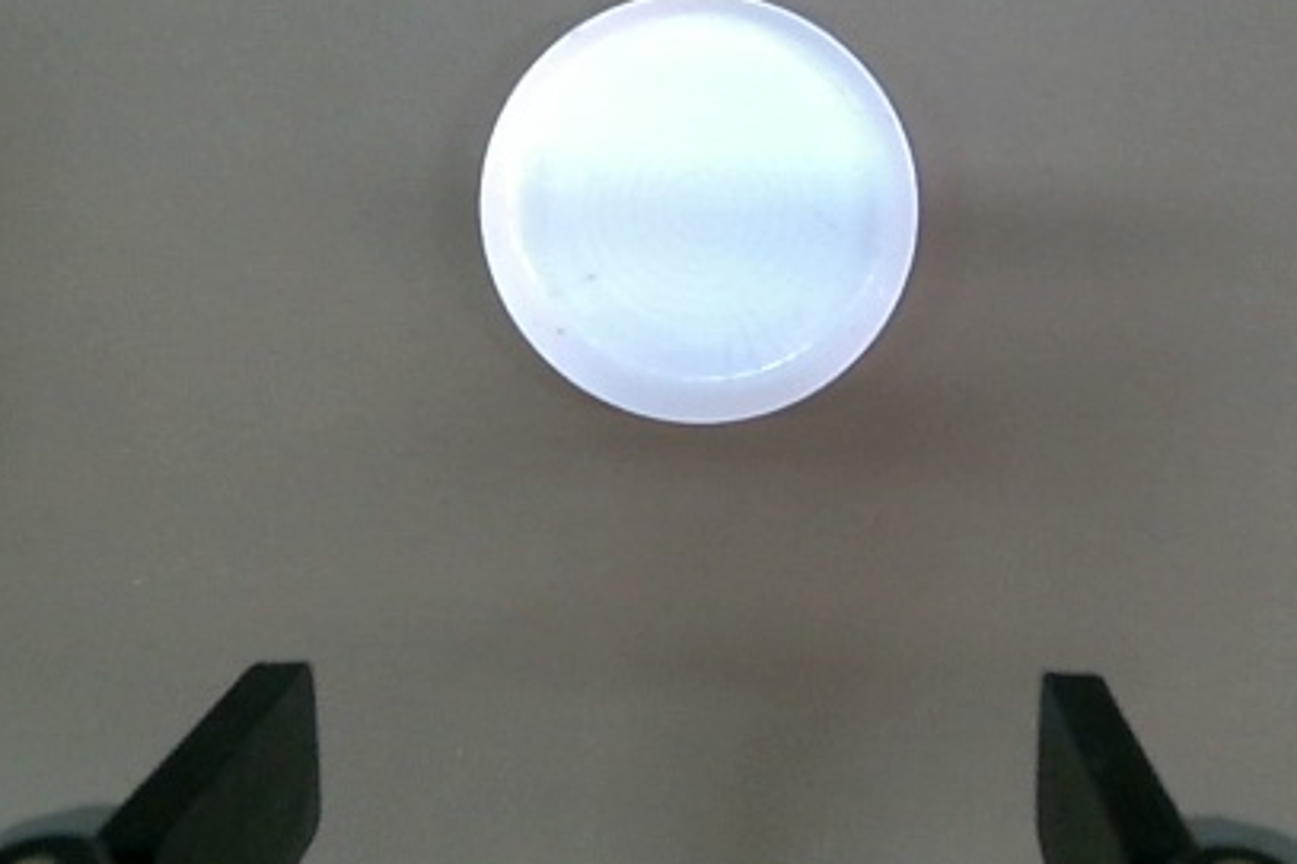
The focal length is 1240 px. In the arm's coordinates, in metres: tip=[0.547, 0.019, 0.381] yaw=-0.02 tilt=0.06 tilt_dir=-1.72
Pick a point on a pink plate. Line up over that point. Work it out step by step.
Pink plate: pixel (696, 205)
Where the gripper would land: (743, 236)
Gap right in the image ≈ -0.019 m
Gap up in the image ≈ 0.014 m
Image right, in the arm's axes = (cos(yaw), sin(yaw)) = (cos(-0.02), sin(-0.02)) = (1.000, -0.020)
Image up, in the arm's axes = (-sin(yaw), cos(yaw)) = (0.020, 1.000)
Move = gap right × image right + gap up × image up = -0.019 × (1.000, -0.020) + 0.014 × (0.020, 1.000) = (-0.019, 0.014) m
New position = tip + move = (0.547, 0.019) + (-0.019, 0.014) = (0.528, 0.033) m
Length of the move = √((-0.019)² + 0.014²) = 0.024 m
Lined up before moving (within 0.02 m)? 0.024 ≥ 0.02, so no
